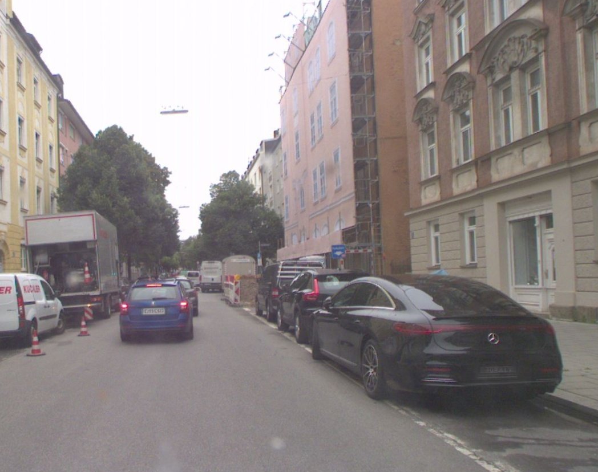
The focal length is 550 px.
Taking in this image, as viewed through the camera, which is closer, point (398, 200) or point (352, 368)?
point (352, 368)

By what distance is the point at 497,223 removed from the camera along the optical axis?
60.6 feet

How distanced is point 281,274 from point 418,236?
832 cm

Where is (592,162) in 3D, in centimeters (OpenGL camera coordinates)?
(630, 157, -1459)

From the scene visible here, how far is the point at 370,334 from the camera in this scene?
7380 mm

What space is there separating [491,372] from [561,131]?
10.8m

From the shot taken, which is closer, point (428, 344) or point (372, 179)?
point (428, 344)

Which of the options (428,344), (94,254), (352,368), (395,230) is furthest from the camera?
(395,230)

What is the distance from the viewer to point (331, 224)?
32.1 meters

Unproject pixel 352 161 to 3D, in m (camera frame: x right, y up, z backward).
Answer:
(2.20, 3.44, -27.96)

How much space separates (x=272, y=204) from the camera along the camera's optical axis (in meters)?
61.6

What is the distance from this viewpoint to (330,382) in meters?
8.00

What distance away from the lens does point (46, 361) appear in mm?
9426

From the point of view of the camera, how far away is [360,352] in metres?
7.52

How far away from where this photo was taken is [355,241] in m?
28.0

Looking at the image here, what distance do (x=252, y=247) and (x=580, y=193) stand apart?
136ft

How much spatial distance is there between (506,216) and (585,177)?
3536 millimetres

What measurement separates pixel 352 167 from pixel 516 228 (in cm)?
1084

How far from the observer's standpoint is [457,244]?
21.0m

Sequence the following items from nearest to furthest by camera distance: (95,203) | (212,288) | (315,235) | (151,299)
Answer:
1. (151,299)
2. (95,203)
3. (315,235)
4. (212,288)

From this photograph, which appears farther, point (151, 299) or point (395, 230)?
point (395, 230)

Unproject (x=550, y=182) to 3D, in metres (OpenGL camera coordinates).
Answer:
(6.03, 1.26, -16.01)

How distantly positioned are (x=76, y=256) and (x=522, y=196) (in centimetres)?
1478
